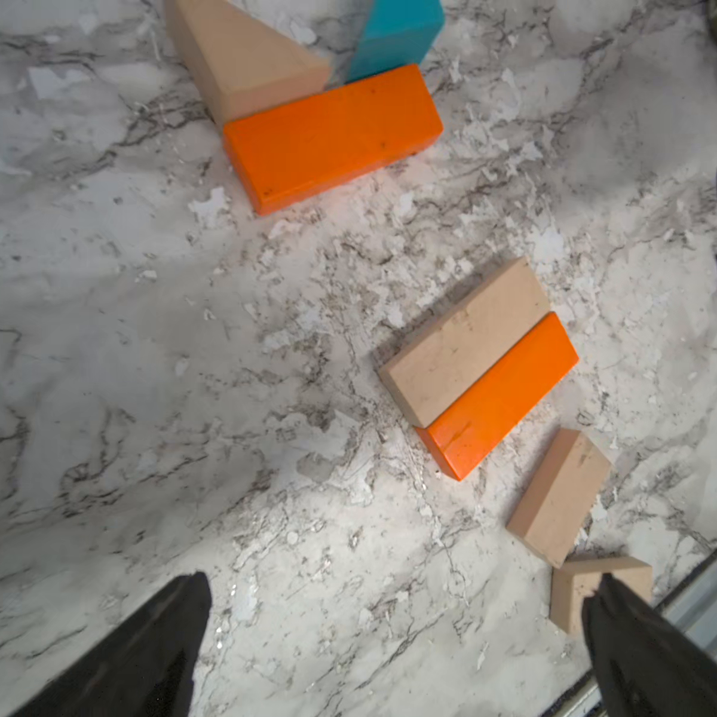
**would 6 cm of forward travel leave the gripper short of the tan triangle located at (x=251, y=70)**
yes

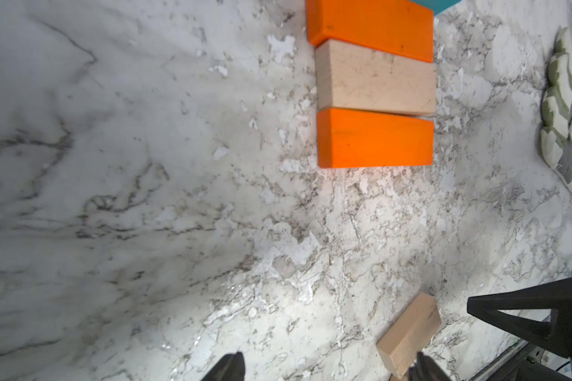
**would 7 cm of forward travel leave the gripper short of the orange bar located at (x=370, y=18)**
yes

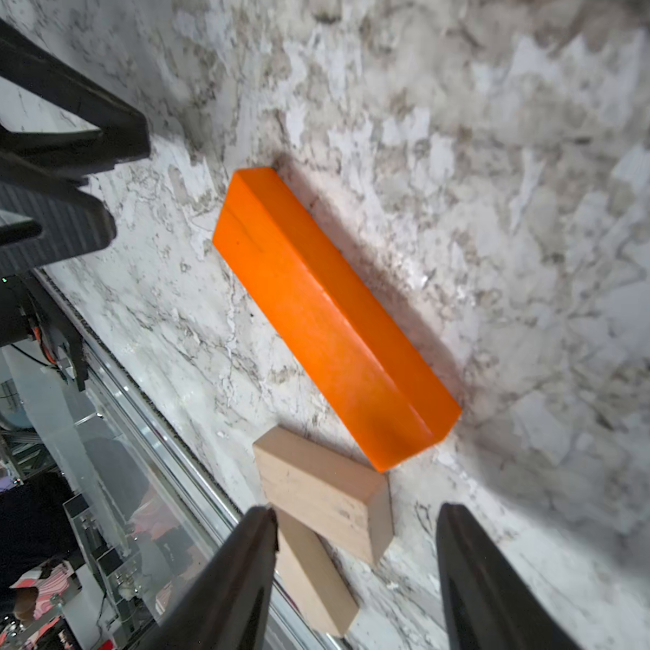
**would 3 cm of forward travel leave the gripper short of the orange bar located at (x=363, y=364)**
no

